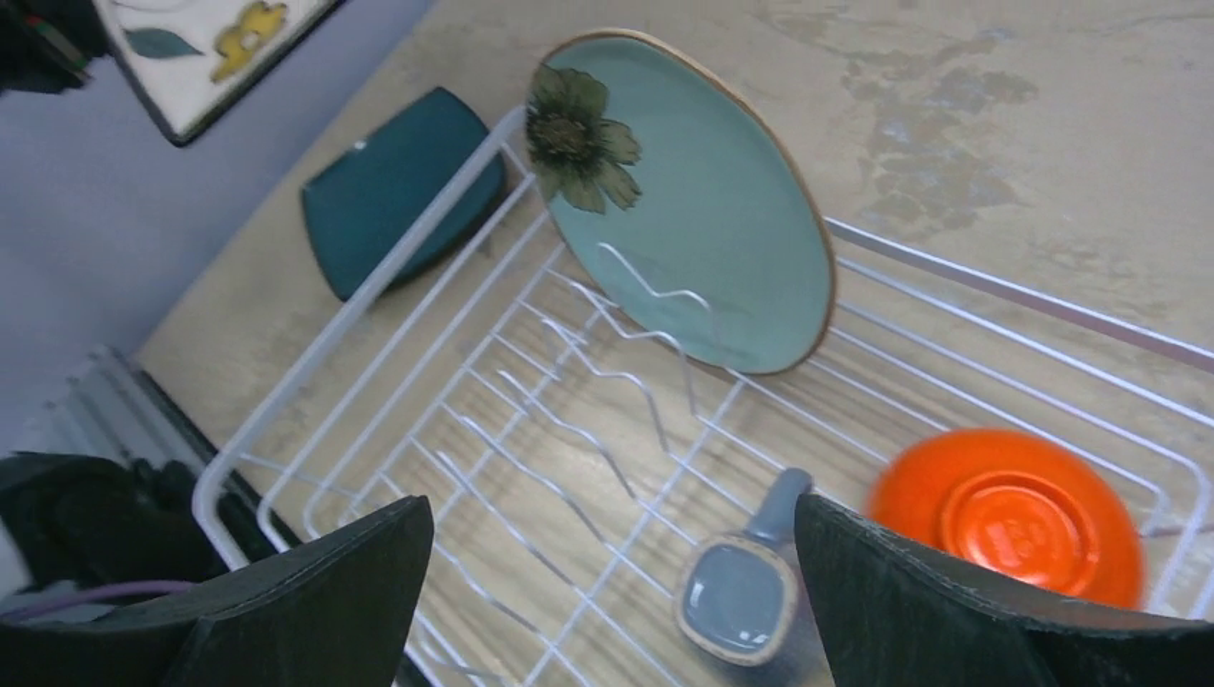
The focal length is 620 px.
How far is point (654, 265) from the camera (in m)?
0.364
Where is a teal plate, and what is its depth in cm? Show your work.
Pixel: (672, 185)
Opposite edges: (562, 46), (798, 361)
Size in pixels = √((798 - 562)² + (361 - 46)²) = 394 px
Actual size ≈ 18.7 cm
Depth = focal length · actual size / size in pixels = 620 · 18.7 / 394 = 29.4 cm
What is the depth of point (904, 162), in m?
0.412
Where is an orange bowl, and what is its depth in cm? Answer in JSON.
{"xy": [988, 493], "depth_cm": 24.3}
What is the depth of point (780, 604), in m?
0.222
